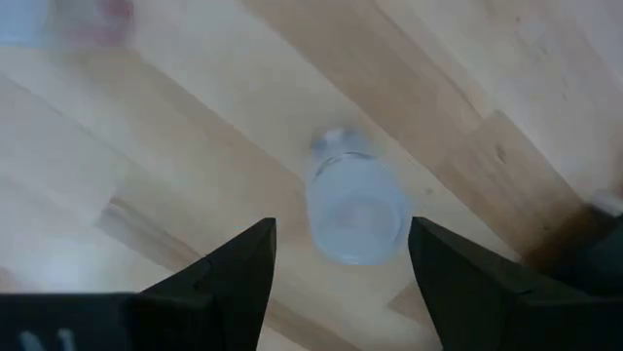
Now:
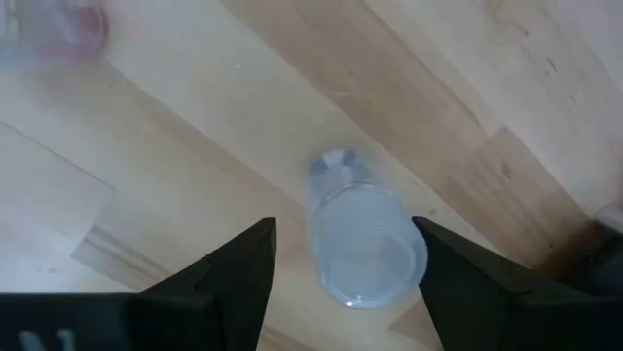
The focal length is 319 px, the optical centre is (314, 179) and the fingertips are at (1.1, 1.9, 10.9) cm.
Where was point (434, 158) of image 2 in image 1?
[430, 140]
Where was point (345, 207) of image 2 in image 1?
[338, 175]
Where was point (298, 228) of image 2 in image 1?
[299, 205]
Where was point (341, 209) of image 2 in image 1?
[335, 177]
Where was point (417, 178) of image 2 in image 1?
[414, 159]
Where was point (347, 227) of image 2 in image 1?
[337, 190]
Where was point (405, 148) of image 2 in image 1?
[402, 130]
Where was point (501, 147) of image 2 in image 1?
[496, 131]
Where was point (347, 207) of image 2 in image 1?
[340, 175]
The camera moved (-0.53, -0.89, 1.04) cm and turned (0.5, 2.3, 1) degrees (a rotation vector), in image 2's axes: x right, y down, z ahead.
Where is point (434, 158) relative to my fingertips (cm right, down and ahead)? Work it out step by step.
Match in image 1: (430, 140)
Lens distortion: small
With the camera's turn undone = (430, 140) rotated by (-0.5, -2.3, -1) degrees = (415, 141)
Parallax in x = 415 - 434 = -19 px
Pixels from centre = 415 - 314 = 101 px
Depth = (focal length · move right - pixels from centre · move ahead) / parallax = (319 · (-0.53) - 101 · 1.04) / (-19) = (-169.07 - 105.04) / (-19) = -274.11 / (-19) = 14.4 cm
Right of the camera = (x - centre x) · depth / focal length = (434 - 314) · 14.4 / 319 = 5.4 cm
Down from the camera = (y - centre y) · depth / focal length = (158 - 179) · 14.4 / 319 = -0.9 cm
From the fingertips = (right, down, depth) - fingertips = (5.4, -0.9, 14.4) - (1.1, 1.9, 10.9) = (4.3, -2.8, 3.5) cm
Between the fingers? no
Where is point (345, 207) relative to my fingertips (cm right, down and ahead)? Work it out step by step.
Match in image 1: (338, 175)
Lens distortion: small
With the camera's turn undone = (338, 175) rotated by (-0.5, -2.3, -1) degrees = (325, 177)
Parallax in y = 177 - 207 = -30 px
Pixels from centre = 177 - 179 = -2 px
Depth = (focal length · move down - pixels from centre · move ahead) / parallax = (319 · (-0.89) - (-2) · 1.04) / (-30) = (-283.91 - (-2.08)) / (-30) = -281.83 / (-30) = 9.4 cm
Right of the camera = (x - centre x) · depth / focal length = (345 - 314) · 9.4 / 319 = 0.9 cm
Down from the camera = (y - centre y) · depth / focal length = (207 - 179) · 9.4 / 319 = 0.8 cm
From the fingertips = (right, down, depth) - fingertips = (0.9, 0.8, 9.4) - (1.1, 1.9, 10.9) = (-0.2, -1.1, -1.5) cm
Between the fingers? maybe
